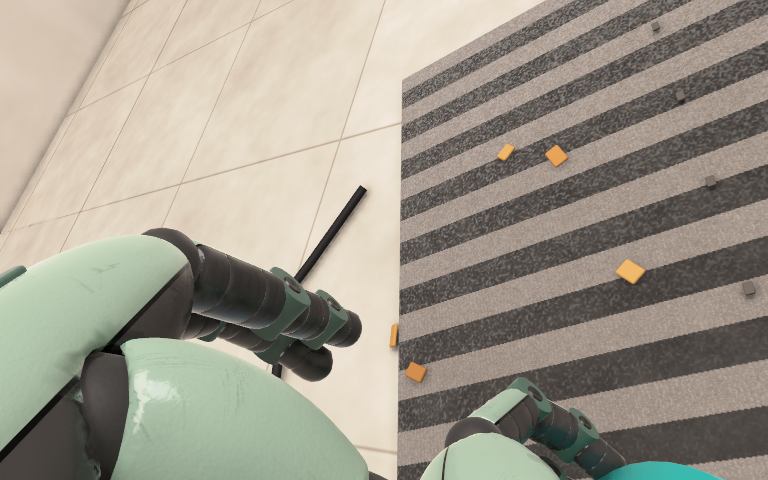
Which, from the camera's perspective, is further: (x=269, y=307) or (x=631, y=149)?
(x=631, y=149)

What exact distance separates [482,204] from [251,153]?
24.64 inches

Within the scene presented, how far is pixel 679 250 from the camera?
0.591 metres

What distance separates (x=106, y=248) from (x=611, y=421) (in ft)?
1.790

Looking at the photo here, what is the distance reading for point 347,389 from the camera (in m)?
0.782

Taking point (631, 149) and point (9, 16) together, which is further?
point (9, 16)

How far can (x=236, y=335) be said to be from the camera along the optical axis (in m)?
0.167

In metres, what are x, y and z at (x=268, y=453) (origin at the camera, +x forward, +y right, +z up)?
(0.074, -0.014, -0.026)

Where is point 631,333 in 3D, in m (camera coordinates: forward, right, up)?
(0.581, 0.234, -0.088)

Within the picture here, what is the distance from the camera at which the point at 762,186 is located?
0.571 meters

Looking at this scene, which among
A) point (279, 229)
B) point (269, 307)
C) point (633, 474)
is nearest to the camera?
point (269, 307)

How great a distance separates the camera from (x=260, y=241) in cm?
107.0

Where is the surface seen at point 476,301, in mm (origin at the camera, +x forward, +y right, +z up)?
(710, 107, -71)

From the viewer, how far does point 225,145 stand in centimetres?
133.8

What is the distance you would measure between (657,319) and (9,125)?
7.416ft

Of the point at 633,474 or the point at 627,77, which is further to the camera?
the point at 627,77

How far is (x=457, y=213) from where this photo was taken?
0.796m

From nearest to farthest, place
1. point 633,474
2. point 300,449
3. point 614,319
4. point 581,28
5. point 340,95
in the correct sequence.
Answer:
point 300,449, point 633,474, point 614,319, point 581,28, point 340,95

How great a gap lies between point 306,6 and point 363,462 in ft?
4.810

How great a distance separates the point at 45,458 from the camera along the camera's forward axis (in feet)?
0.197

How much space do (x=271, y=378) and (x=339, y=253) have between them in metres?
0.841

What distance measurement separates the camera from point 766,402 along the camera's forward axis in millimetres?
488

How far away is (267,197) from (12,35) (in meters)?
1.653
